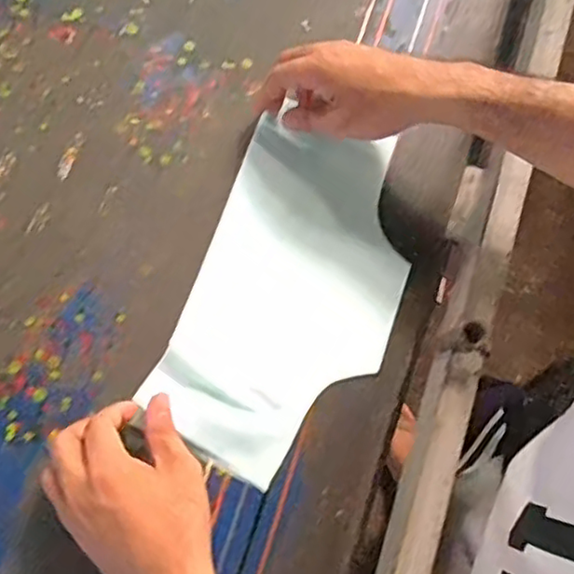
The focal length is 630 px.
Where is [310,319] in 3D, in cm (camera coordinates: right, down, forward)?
(2.0, 2.7, 52.7)

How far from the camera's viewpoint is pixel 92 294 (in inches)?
20.73

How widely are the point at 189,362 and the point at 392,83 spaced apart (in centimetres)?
26.2

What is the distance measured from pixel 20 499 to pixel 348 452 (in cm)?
25.6

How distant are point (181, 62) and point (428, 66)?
0.765 ft

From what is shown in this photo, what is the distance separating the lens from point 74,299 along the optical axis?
526 millimetres

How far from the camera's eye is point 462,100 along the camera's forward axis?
45.4cm

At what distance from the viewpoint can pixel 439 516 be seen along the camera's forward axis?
503mm

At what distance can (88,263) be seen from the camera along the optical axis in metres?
0.533

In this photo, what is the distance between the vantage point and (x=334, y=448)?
1.659 feet

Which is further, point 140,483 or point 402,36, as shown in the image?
point 402,36

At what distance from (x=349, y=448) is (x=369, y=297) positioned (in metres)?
0.124

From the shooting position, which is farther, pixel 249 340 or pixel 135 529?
pixel 249 340

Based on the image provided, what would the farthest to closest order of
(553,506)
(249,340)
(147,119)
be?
(147,119)
(249,340)
(553,506)

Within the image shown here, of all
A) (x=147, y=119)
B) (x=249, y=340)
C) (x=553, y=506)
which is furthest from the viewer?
(x=147, y=119)

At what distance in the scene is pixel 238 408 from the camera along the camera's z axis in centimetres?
50.0

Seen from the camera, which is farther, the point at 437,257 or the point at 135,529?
the point at 437,257

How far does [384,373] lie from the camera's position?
0.521 meters

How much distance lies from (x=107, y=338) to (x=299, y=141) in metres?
0.234

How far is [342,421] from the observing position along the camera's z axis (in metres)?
0.512

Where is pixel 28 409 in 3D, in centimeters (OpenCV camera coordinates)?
(-20.5, 9.7, 50.2)

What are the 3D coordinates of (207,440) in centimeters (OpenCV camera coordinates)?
(-6.2, 11.9, 49.4)

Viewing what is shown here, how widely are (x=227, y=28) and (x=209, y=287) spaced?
0.253 metres
